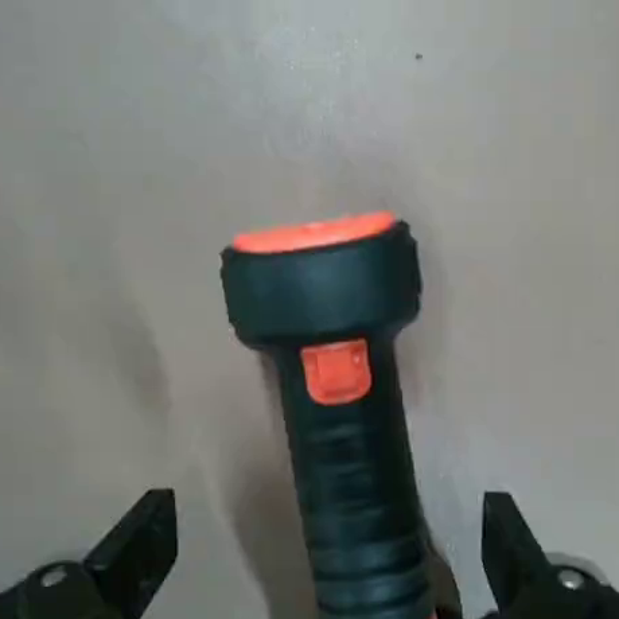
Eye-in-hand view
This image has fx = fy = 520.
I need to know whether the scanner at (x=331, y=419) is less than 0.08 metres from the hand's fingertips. yes
